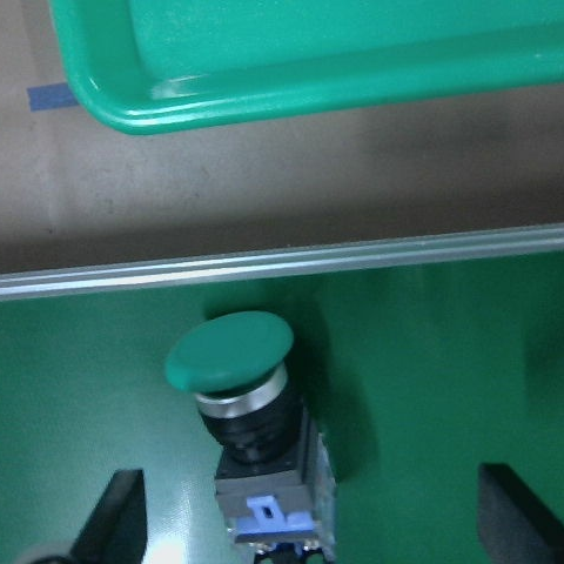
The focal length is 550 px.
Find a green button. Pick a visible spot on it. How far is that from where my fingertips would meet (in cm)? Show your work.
Where the fingertips would meet: pixel (308, 478), depth ≈ 16.0 cm
Green button: pixel (230, 349), depth ≈ 16.4 cm
Forward = object depth - fingertip depth = 16.4 - 16.0 = 0.4 cm
Right of the fingertips ≈ -2.3 cm
Down from the fingertips ≈ -3.7 cm
Straight-line distance = sqrt(forward^2 + right^2 + down^2) = sqrt(0.4^2 + (-2.3)^2 + (-3.7)^2) = 4.4 cm
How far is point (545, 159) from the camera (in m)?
0.213
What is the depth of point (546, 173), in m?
0.215
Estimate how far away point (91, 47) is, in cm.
20.7
